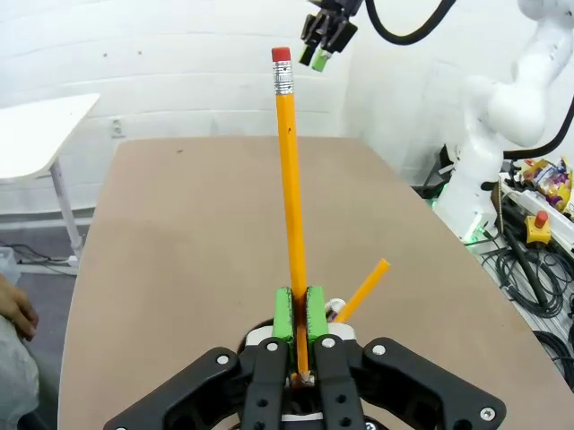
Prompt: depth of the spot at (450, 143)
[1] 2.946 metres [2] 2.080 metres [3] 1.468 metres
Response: [2]

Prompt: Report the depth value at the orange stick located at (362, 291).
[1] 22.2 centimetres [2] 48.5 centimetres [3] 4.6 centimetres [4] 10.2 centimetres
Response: [1]

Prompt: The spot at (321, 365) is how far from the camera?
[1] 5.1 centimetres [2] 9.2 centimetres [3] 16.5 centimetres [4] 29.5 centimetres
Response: [2]

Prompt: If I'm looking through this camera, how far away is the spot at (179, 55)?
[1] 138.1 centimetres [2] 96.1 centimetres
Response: [1]

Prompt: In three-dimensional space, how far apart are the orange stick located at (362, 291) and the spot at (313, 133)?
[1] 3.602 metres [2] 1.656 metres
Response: [2]

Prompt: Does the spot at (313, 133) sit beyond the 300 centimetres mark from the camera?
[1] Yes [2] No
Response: [2]

